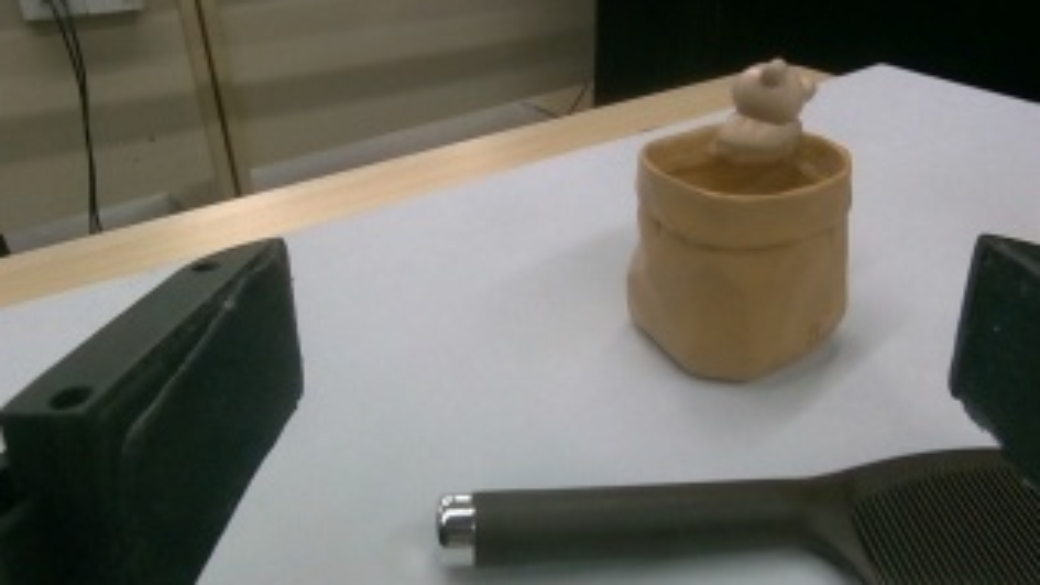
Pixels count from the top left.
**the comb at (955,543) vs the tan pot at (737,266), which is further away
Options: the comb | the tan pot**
the tan pot

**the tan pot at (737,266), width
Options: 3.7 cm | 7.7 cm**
7.7 cm

